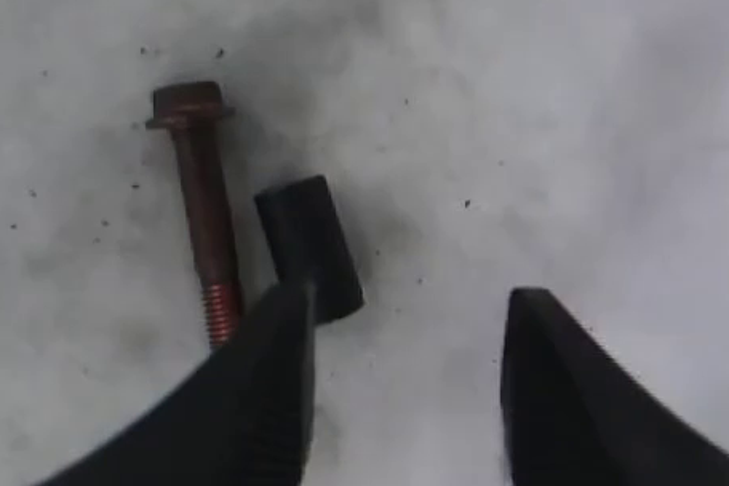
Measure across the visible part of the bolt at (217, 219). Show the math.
Actual span ≈ 5.3 cm
Edges: (178, 84), (241, 301)
Apparent span = √((241 - 178)² + (301 - 84)²) = 226 px
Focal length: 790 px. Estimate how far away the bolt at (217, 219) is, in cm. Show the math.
Distance from the camera = focal length × actual span / apparent span = 790 × 5.3 / 226 = 18.5 cm
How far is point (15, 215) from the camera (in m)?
0.18
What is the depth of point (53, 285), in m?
0.18
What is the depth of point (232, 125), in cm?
19.6
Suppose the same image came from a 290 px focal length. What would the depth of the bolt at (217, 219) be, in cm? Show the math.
Distance from the camera = focal length × actual span / apparent span = 290 × 5.3 / 226 = 6.8 cm
